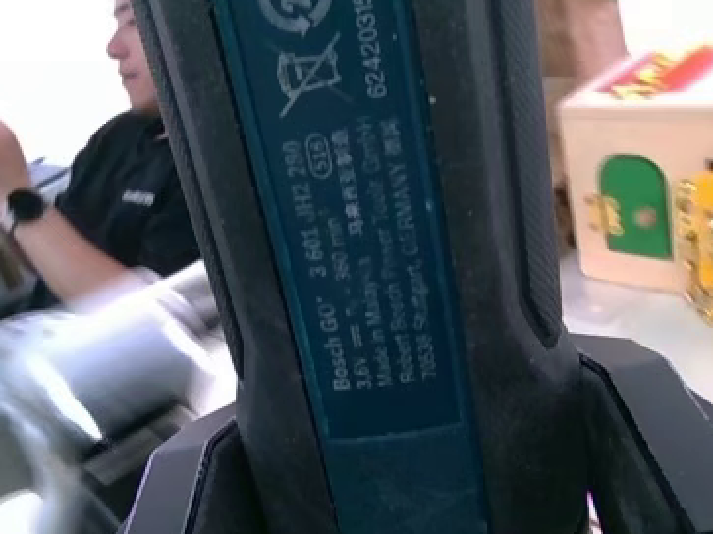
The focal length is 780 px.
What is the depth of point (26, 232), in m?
0.920
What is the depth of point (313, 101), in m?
0.061
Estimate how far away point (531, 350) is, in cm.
7.1
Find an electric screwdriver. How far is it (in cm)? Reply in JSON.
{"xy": [338, 24], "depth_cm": 6.0}
